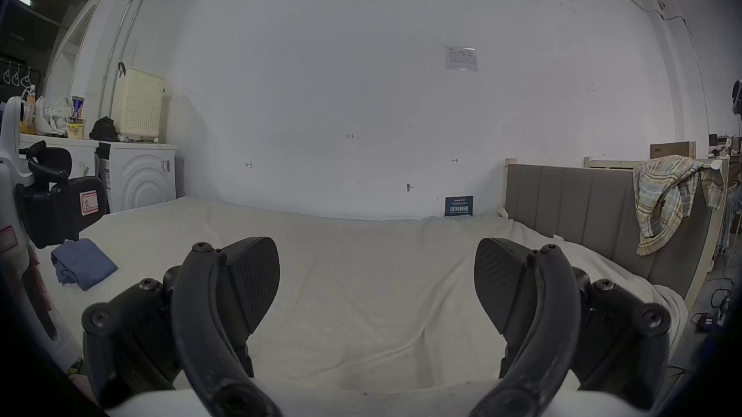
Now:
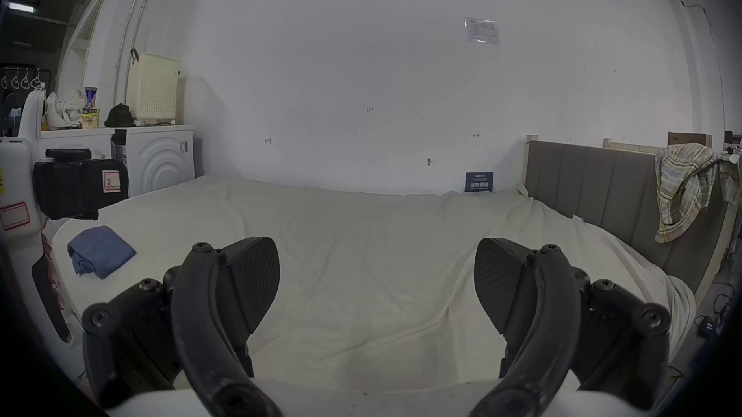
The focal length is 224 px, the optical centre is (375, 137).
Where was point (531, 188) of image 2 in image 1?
[510, 210]
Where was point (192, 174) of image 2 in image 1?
[173, 194]
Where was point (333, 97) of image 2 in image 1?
[314, 123]
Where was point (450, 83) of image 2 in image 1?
[429, 110]
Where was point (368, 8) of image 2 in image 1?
[350, 36]
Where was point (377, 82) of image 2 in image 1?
[357, 109]
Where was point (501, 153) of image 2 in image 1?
[480, 177]
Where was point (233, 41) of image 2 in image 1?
[218, 63]
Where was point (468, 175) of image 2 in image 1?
[448, 199]
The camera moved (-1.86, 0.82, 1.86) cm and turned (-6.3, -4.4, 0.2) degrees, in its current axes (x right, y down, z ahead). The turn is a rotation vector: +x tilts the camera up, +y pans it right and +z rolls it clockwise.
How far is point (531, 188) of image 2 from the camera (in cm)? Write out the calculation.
Same point in image 1: (510, 210)
Lens distortion: too large to triangulate
Depth ≈ 100.0 cm
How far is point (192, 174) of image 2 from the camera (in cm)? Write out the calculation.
Same point in image 1: (173, 194)
Lens distortion: too large to triangulate
Depth ≈ 120.6 cm
